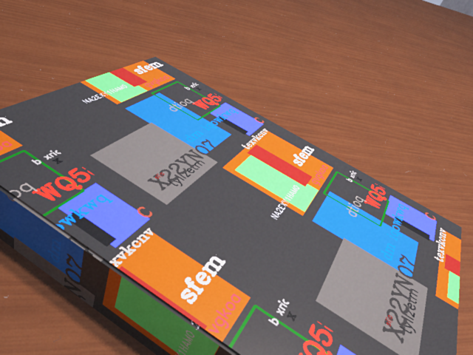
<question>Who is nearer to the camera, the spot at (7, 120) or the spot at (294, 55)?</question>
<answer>The closer one is the spot at (7, 120).</answer>
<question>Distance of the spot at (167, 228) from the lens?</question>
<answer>I'd say 14.8 centimetres.</answer>
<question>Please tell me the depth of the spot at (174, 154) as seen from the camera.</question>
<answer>It's 18.3 centimetres away.</answer>
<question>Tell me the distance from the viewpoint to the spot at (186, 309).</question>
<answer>It's 12.5 centimetres away.</answer>
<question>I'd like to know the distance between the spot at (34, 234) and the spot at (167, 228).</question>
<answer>Approximately 4.5 centimetres.</answer>
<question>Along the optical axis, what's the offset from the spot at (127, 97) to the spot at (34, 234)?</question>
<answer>About -6.5 centimetres.</answer>
